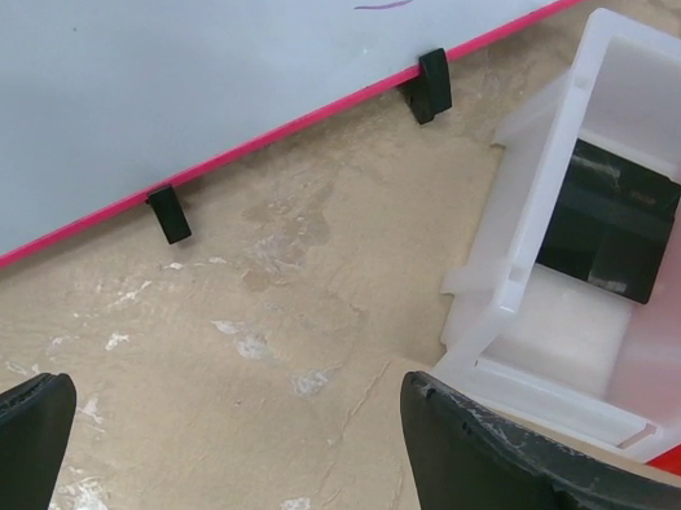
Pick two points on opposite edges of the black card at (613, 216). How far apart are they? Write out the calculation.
True size ≈ 7.4 cm
Endpoints: (590, 283), (632, 162)
Size in pixels = √((632 − 590)² + (283 − 162)²) = 128 px
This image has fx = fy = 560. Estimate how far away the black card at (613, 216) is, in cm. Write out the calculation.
Distance from the camera = focal length × true size / size in pixels = 560 × 7.4 / 128 = 32.4 cm
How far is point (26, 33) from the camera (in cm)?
21.8
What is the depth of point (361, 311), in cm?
30.6
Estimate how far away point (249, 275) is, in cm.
30.5
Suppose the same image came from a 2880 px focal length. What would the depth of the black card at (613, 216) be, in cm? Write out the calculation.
Distance from the camera = focal length × true size / size in pixels = 2880 × 7.4 / 128 = 166.5 cm
